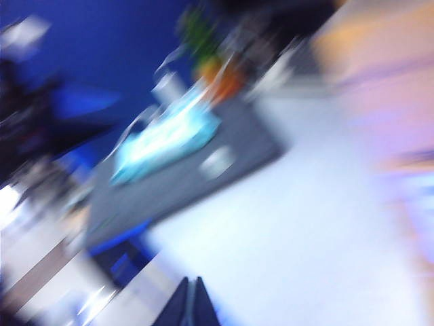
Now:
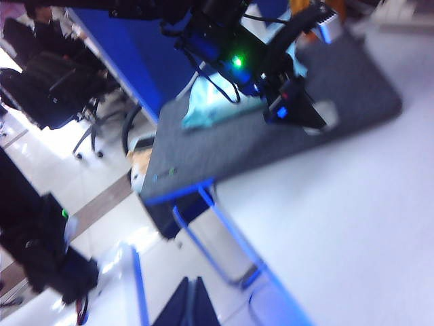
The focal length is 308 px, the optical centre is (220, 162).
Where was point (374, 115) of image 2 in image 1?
[265, 155]
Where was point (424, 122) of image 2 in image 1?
[299, 157]
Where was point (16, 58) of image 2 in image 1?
out of view
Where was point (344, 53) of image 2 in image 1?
[242, 110]
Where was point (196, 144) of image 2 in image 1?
[127, 196]
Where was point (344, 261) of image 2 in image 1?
[249, 271]
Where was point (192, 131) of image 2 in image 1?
[124, 185]
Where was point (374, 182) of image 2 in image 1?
[268, 206]
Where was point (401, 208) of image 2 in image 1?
[286, 223]
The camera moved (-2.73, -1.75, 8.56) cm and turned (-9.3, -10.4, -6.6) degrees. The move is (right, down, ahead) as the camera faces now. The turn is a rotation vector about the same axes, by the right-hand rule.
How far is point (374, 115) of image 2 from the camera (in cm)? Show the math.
Match in image 1: (265, 155)
Lens distortion: small
Without the rotation = (265, 155) rotated by (9.3, 10.4, 6.6) degrees = (329, 112)
Shift in x = 329 - 374 = -45 px
Pixels from centre = 329 - 220 = 109 px
Depth = (focal length * move right - pixels from centre * move ahead) / shift = (308 * (-2.73) - 109 * 8.56) / (-45) = (-840.84 - 933.04) / (-45) = -1773.88 / (-45) = 39.4 cm
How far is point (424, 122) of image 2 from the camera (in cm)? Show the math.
Match in image 1: (299, 157)
Lens distortion: small
Without the rotation = (299, 157) rotated by (9.3, 10.4, 6.6) degrees = (367, 118)
Shift in x = 367 - 424 = -57 px
Pixels from centre = 367 - 220 = 147 px
Depth = (focal length * move right - pixels from centre * move ahead) / shift = (308 * (-2.73) - 147 * 8.56) / (-57) = (-840.84 - 1258.32) / (-57) = -2099.16 / (-57) = 36.8 cm
